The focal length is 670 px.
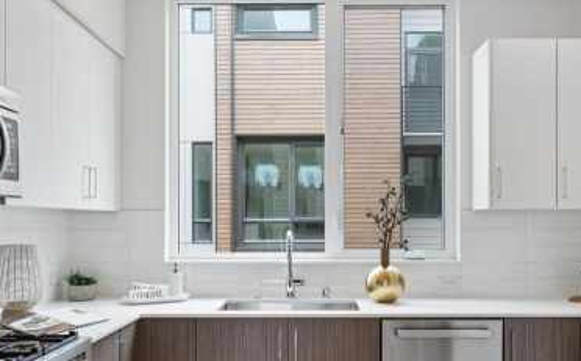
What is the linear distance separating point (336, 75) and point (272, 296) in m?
1.35

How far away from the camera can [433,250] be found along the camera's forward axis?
3.92 m

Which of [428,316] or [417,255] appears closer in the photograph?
[428,316]

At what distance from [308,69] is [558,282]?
6.18ft

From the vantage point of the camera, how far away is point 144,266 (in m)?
3.78

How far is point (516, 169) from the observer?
3479 mm

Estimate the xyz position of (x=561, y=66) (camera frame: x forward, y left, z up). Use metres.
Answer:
(3.49, -1.40, 0.59)

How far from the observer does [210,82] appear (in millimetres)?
4023

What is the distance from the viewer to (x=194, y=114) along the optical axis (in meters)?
4.01

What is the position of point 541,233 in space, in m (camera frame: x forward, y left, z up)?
(3.76, -1.41, -0.30)

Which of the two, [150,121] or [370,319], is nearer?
[370,319]

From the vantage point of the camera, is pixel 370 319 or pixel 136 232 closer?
pixel 370 319

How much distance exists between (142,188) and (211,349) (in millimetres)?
1116

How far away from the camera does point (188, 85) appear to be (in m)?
4.04

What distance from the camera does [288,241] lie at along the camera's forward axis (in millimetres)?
3683

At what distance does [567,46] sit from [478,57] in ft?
1.48

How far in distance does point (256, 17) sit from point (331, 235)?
1.38m

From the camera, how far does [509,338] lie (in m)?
3.16

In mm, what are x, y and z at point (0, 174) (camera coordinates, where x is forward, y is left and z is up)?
(2118, 926, 20)

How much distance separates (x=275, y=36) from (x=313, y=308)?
1626mm

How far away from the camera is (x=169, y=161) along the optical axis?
156 inches
